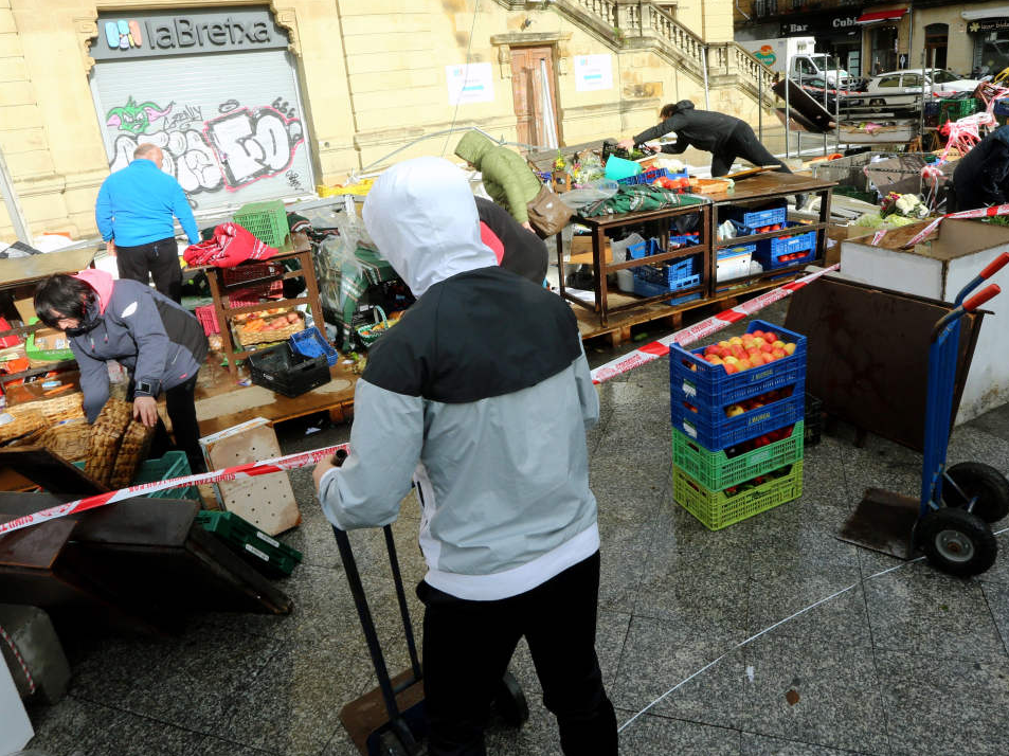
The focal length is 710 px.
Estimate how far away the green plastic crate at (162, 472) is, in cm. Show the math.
Opposite edges: (142, 462), (198, 499)
Physical span ≈ 39.4 cm
Span in the image = √((198 - 142)² + (499 - 462)²) = 67 px
Distance = focal length · physical span / span in the image = 710 · 39.4 / 67 = 417.5 cm
